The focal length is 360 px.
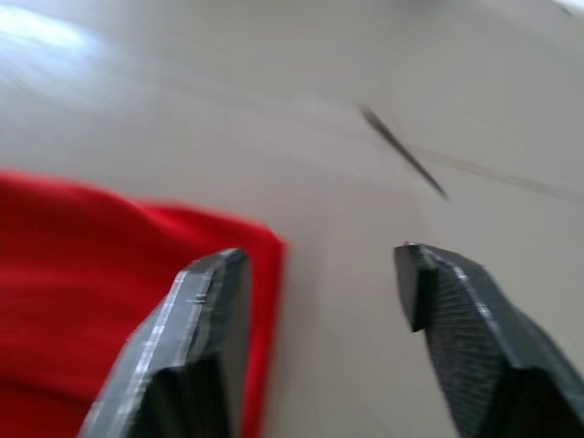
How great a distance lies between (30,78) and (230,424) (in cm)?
17.3

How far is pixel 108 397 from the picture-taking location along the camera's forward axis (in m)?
0.056

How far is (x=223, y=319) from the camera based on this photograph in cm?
6.5

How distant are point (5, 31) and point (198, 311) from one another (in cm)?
18.7

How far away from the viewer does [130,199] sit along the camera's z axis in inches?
5.37

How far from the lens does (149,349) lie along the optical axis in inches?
2.38

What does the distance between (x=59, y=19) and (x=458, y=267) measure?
216 mm

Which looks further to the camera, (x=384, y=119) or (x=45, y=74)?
(x=384, y=119)

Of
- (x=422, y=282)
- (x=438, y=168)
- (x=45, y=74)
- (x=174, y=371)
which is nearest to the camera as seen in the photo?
(x=174, y=371)

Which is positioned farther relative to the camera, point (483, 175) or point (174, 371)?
point (483, 175)

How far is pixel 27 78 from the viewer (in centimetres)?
15.9

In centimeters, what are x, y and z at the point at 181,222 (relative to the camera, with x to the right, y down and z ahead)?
(-4.1, 0.2, 13.2)

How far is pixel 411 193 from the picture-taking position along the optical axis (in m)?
0.194

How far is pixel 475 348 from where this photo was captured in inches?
2.58

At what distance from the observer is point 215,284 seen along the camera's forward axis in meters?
0.074

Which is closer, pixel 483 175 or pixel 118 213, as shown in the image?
pixel 118 213

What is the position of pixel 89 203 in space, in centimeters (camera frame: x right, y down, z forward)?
(-6.9, -0.5, 12.1)

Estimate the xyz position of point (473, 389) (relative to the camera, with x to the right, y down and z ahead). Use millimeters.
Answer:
(34, 32, 66)

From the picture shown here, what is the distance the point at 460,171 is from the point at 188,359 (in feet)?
0.669

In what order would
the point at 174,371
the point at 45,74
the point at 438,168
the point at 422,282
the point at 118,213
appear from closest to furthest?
1. the point at 174,371
2. the point at 422,282
3. the point at 118,213
4. the point at 45,74
5. the point at 438,168

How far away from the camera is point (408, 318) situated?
8.8cm

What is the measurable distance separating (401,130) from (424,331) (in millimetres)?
155
